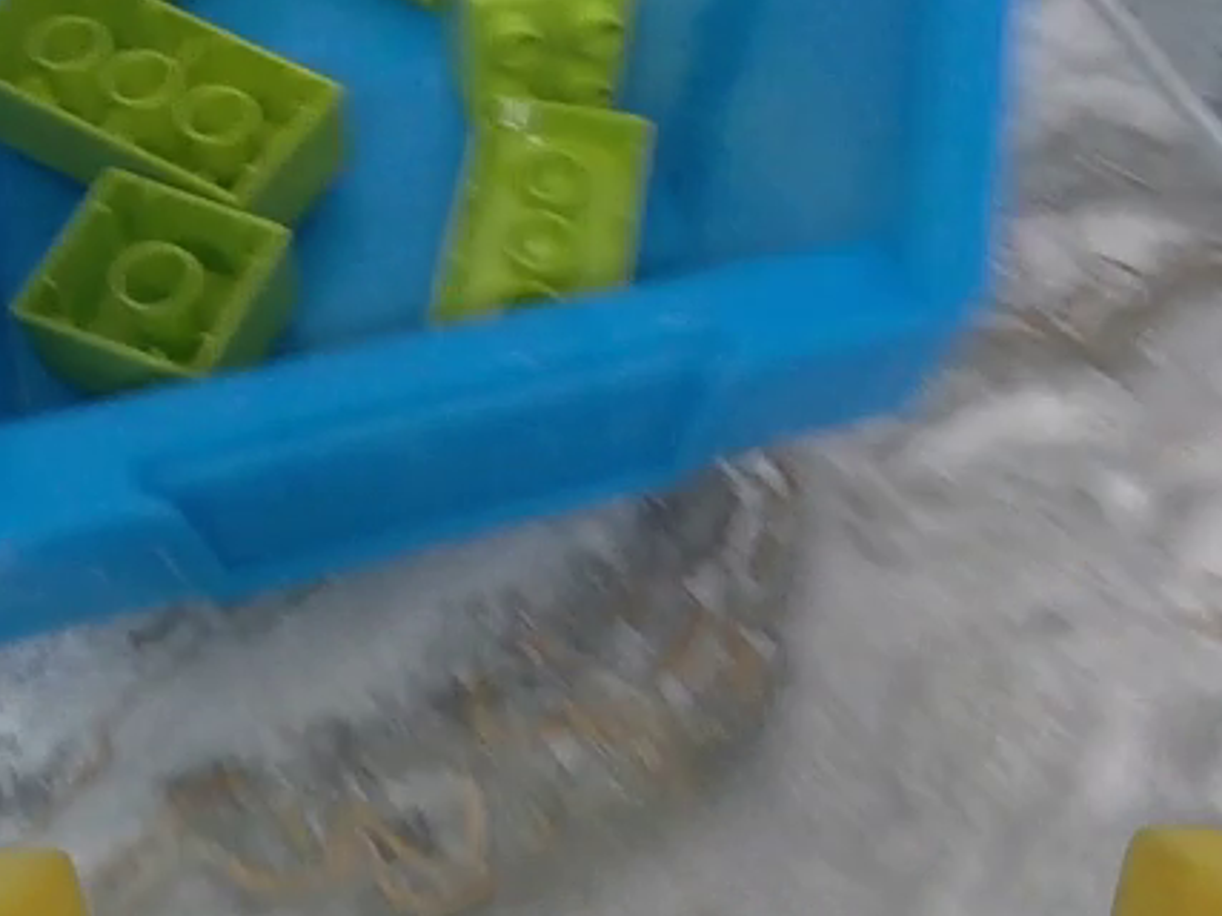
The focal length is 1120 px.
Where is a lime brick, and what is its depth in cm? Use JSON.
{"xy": [556, 176], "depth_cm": 21.0}
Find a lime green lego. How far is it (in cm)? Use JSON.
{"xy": [84, 70], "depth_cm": 19.5}
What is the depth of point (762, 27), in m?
0.175
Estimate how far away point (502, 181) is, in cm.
20.8
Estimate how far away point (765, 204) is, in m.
0.186
